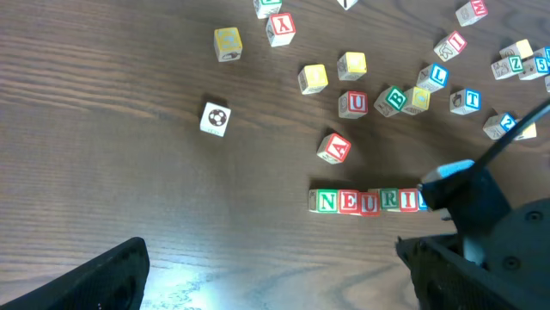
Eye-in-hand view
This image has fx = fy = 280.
Determine whether the surface at (303, 118) is positioned farther from the camera than the surface at (111, 126). (yes/no)
Answer: Yes.
Which object, the surface at (449, 277) or the surface at (257, 168), has more distance to the camera? Reply in plain English.
Answer: Comparing the surface at (449, 277) with the surface at (257, 168), the object at greater depth is the surface at (257, 168).
depth of the surface at (522, 73)
[m] Reply in plain English.
Answer: Looking through the camera, the surface at (522, 73) is about 0.510m away.
delta depth the surface at (367, 239) vs the surface at (431, 203)? [m] Reply in plain English.
Answer: The surface at (367, 239) is more remote from the camera than the surface at (431, 203) by 0.180m.
Please compute the straight-line distance between the surface at (111, 126) and the surface at (367, 239). [m] Reply in plain English.
Answer: The segment joining the surface at (111, 126) and the surface at (367, 239) has a length of 0.369m.
